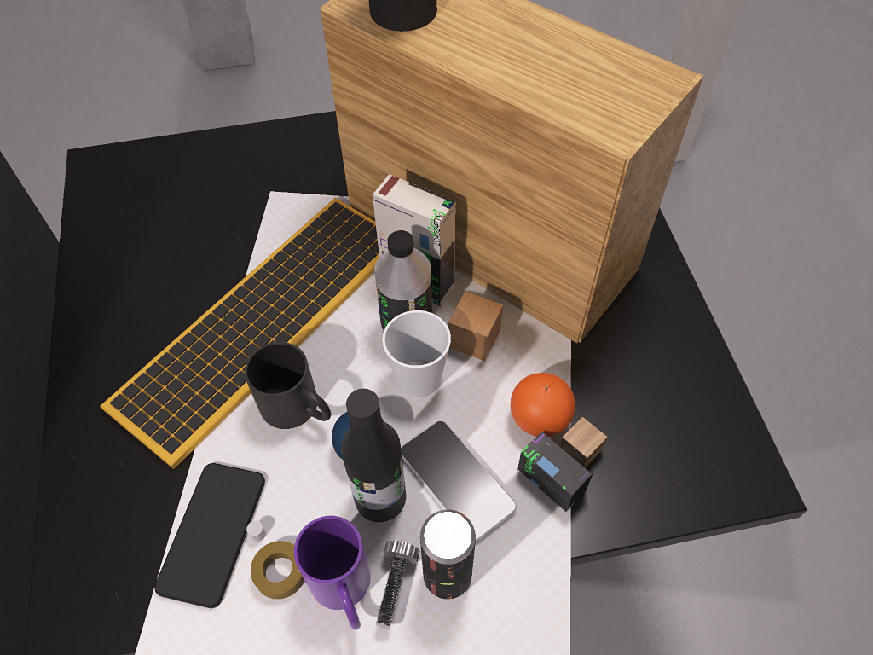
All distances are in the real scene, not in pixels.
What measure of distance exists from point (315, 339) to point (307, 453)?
163mm

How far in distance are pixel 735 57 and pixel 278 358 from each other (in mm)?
2117

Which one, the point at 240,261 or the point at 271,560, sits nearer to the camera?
the point at 271,560

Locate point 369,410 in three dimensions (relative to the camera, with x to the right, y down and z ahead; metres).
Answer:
(-0.060, 0.075, 0.700)

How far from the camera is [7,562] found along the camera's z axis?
1.008m

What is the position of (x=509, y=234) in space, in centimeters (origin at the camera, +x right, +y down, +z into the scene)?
(8.8, -11.3, 93.9)

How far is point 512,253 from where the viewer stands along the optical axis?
0.963 meters

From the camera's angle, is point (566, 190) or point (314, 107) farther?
point (314, 107)

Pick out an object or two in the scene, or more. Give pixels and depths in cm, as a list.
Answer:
- mug [331,559]: 85.3 cm

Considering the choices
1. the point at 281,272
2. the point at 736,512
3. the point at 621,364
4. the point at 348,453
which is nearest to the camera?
the point at 348,453

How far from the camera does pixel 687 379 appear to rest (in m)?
0.981

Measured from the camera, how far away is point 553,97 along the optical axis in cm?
78.9

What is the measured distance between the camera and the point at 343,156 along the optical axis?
105.9cm

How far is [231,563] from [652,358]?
0.568m

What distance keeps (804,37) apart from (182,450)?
245.6 cm

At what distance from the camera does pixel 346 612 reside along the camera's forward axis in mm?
747

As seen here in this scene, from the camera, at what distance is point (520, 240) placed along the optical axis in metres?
0.933

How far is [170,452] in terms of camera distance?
912mm
